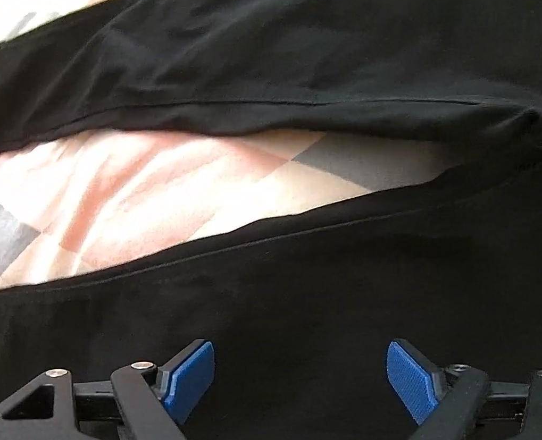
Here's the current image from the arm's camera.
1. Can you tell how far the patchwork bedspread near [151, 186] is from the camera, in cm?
24.8 cm, roughly.
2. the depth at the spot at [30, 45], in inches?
Roughly 14.0 in from the viewpoint.
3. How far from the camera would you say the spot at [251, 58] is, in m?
Roughly 0.235 m.
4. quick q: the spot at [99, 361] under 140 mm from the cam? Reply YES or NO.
NO.
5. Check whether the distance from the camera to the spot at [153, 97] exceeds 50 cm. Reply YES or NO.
NO.
